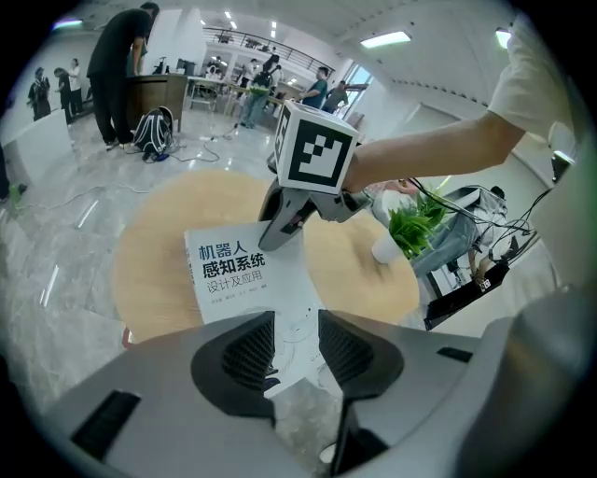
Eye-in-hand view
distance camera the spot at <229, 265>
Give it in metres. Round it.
0.20 metres

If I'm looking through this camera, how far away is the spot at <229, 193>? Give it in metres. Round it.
0.34 metres

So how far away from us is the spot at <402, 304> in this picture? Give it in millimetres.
390 millimetres

